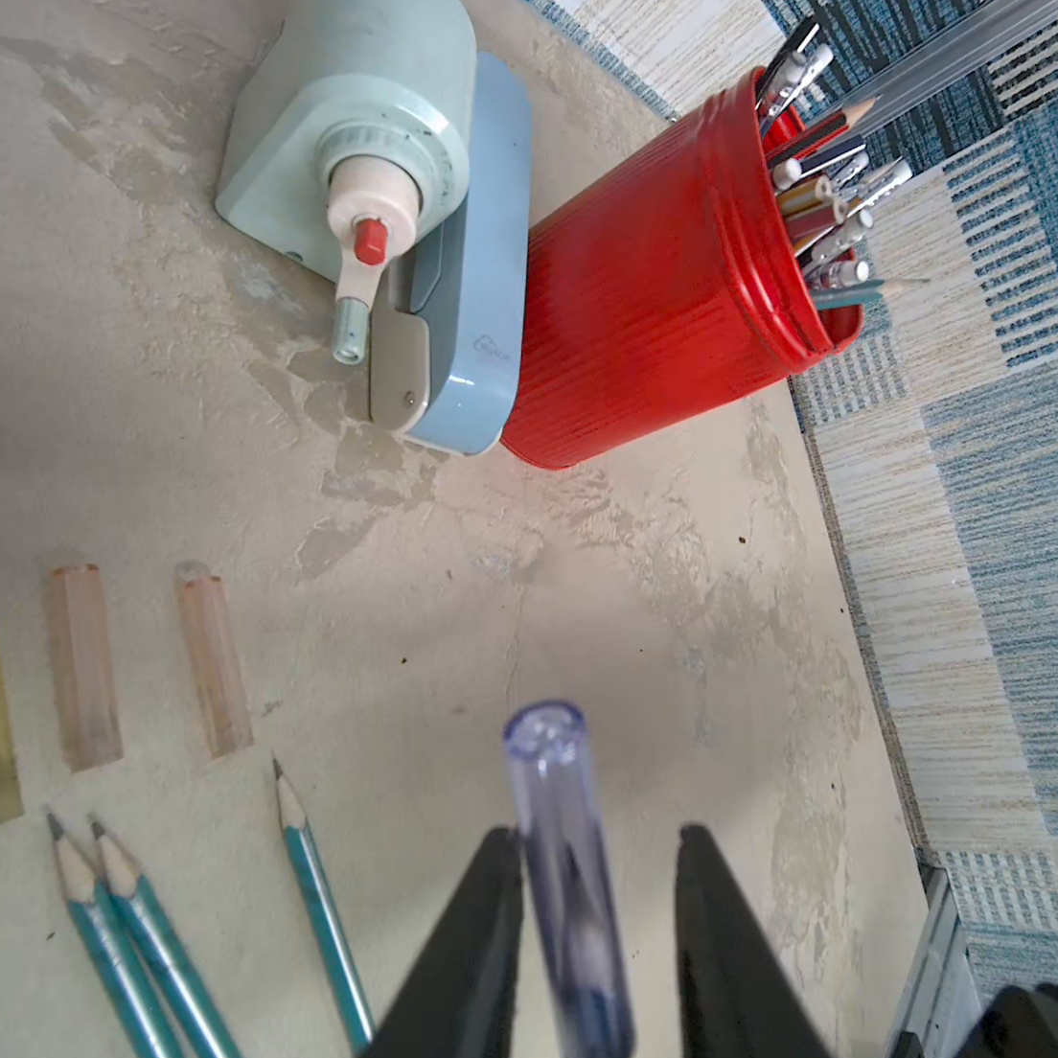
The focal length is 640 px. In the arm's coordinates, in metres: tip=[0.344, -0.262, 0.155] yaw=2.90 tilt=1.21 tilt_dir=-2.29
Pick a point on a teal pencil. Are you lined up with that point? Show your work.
Teal pencil: at (96, 922)
Going straight down, the gripper lands at: (607, 859)
Offset right in the picture: about -0.025 m
Offset up in the picture: about -0.009 m
Picture right, in the arm's axes = (cos(yaw), sin(yaw)) = (cos(2.90), sin(2.90)) = (-0.971, 0.239)
Picture up, in the arm's axes = (-sin(yaw), cos(yaw)) = (-0.239, -0.971)
Move = offset right * picture right + offset up * picture up = -0.025 * (-0.971, 0.239) + (-0.009) * (-0.239, -0.971) = (0.026, 0.003) m
Target = tip + move = (0.344, -0.262) + (0.026, 0.003) = (0.370, -0.259) m
Length of the move = sqrt(0.026^2 + 0.003^2) = 0.026 m
Lined up (within 0.02 m)? 0.026 >= 0.02, so no
